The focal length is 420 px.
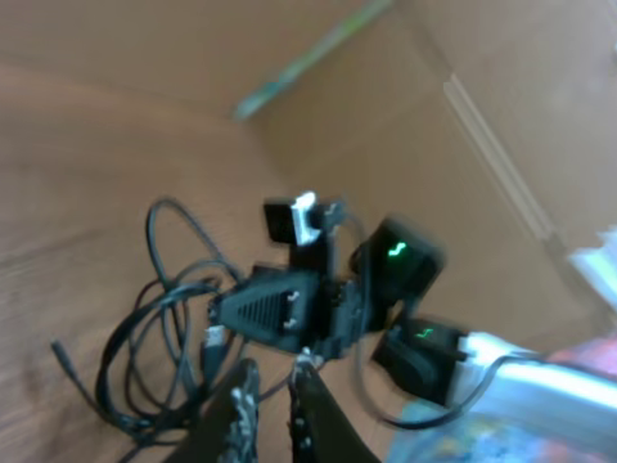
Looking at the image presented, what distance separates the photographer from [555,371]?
37.1 cm

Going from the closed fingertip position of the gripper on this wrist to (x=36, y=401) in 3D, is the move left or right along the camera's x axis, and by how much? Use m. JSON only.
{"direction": "left", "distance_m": 0.231}

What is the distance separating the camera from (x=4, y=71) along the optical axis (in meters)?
0.499

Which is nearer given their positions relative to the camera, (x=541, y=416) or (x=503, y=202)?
(x=541, y=416)

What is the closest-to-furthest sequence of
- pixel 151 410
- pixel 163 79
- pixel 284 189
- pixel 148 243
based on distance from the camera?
pixel 151 410 < pixel 148 243 < pixel 163 79 < pixel 284 189

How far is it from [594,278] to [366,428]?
52.5 centimetres

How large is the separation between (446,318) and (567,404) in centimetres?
60.2

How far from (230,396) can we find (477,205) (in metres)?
0.913

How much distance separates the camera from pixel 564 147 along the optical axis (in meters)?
0.835

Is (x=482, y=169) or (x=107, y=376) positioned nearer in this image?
(x=107, y=376)

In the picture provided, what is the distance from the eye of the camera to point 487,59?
86.8cm

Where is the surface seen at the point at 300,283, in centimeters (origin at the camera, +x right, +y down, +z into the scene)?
(-0.8, 4.2, 33.6)

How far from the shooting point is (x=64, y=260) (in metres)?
0.437

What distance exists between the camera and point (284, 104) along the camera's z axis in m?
1.049

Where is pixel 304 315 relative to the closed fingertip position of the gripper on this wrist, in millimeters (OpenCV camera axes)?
(3, 34, 242)

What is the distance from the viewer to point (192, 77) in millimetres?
793

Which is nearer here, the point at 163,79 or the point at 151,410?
the point at 151,410

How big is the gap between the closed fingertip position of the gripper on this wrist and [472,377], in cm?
32.3

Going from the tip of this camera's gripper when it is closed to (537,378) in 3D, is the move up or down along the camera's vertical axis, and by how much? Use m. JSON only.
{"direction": "down", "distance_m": 0.091}

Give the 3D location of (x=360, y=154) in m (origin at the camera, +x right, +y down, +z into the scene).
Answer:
(0.119, -0.179, 0.990)

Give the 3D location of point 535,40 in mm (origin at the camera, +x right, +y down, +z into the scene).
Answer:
(437, -370, 835)

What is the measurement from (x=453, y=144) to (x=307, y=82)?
1.223ft

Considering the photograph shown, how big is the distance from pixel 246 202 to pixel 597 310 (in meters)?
0.720

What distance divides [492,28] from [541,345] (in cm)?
65.0

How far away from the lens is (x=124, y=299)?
480 mm

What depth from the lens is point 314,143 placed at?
3.385ft

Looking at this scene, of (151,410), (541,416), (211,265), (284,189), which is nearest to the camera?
(541,416)
